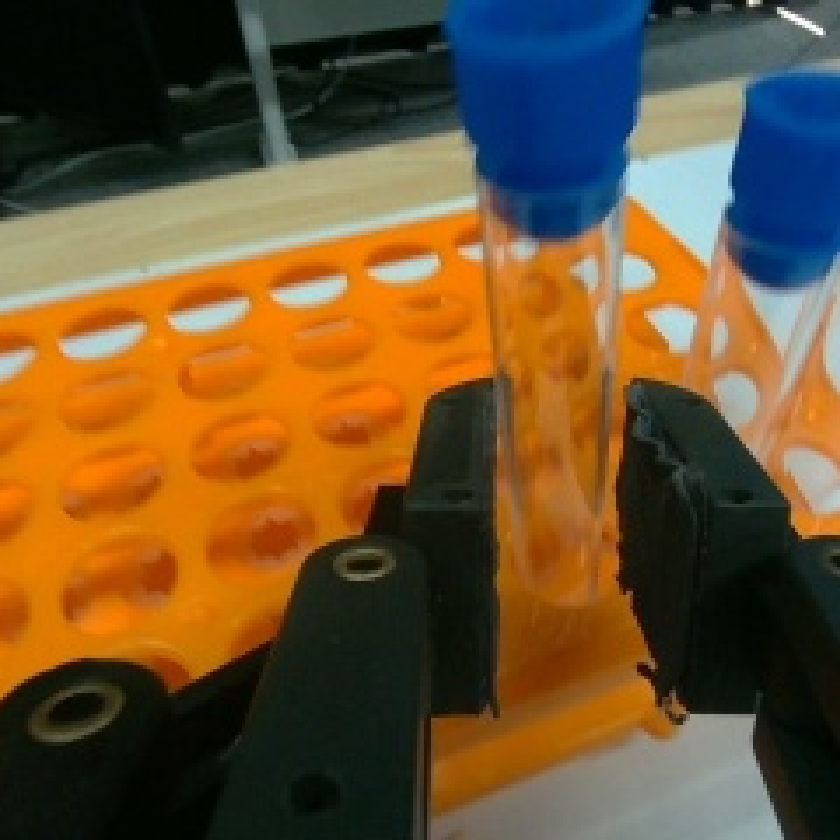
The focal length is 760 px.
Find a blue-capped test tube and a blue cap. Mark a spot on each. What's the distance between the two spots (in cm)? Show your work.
Blue-capped test tube: at (544, 50), depth ≈ 5.7 cm
Blue cap: at (820, 117), depth ≈ 7.4 cm
Gap in the image plane ≈ 2.9 cm
Depth gap = 7.4 - 5.7 = 1.7 cm
Straight-line distance = √(gap in the image plane² + depth gap²) = √(2.9² + 1.7²) = 3.4 cm
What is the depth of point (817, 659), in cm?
6.1
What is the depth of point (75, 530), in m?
0.127
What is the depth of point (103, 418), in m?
0.147
